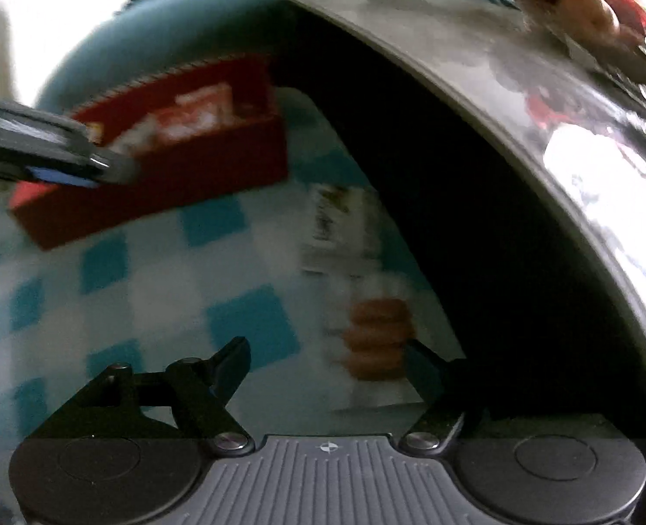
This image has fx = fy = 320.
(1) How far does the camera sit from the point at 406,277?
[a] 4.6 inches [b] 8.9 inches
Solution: [b]
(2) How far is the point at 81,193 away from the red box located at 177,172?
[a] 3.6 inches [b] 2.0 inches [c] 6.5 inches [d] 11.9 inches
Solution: [a]
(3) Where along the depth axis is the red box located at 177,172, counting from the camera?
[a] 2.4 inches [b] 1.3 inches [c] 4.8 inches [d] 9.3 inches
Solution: [d]
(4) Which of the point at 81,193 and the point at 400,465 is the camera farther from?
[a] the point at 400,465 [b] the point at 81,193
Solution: [b]
